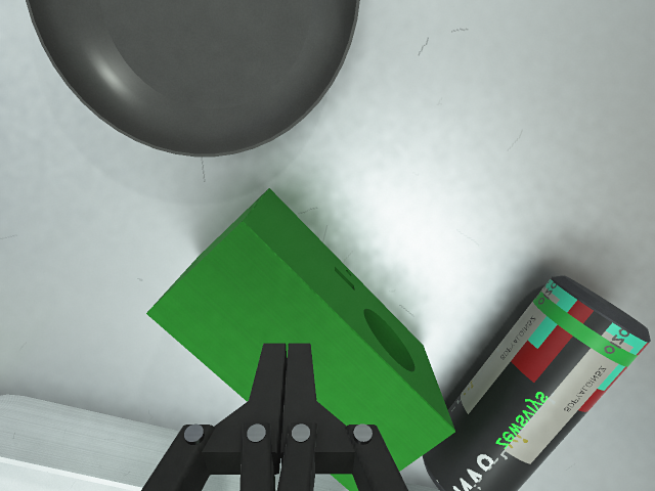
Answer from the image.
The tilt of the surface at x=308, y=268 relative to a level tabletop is 90 degrees.
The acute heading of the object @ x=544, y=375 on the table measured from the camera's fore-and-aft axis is 27 degrees.
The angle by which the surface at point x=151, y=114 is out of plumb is 55 degrees.
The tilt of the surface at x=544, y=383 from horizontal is 32 degrees.
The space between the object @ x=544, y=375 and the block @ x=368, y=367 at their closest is 27 mm.
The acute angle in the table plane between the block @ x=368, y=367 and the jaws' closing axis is 46 degrees.
